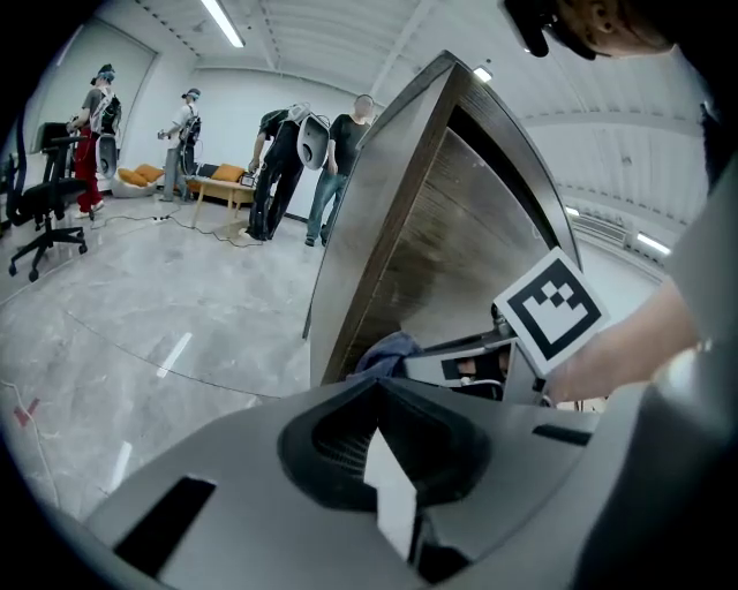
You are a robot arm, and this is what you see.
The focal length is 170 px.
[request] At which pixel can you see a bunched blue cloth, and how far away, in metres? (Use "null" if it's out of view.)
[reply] (385, 353), 0.199 m
